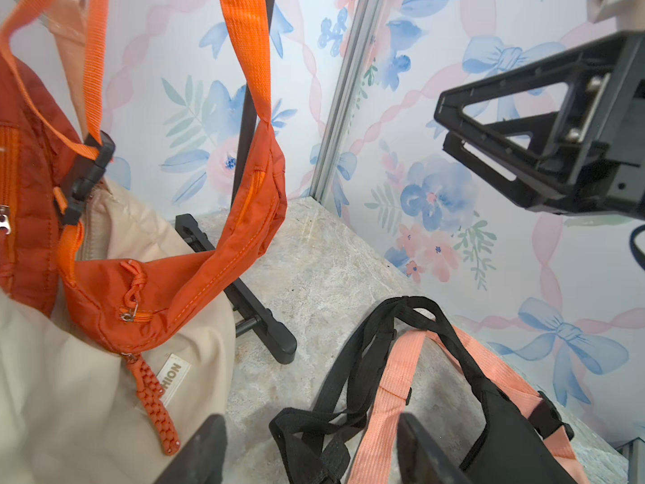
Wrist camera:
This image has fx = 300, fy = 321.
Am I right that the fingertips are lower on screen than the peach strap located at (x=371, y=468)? no
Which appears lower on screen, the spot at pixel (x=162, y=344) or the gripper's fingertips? the gripper's fingertips
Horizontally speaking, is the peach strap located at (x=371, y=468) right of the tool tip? yes
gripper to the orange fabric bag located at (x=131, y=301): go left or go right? left
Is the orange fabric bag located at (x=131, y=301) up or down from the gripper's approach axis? down
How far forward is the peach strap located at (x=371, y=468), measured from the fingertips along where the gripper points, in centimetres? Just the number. 13.0
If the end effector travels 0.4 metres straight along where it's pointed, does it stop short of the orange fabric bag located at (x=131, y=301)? no
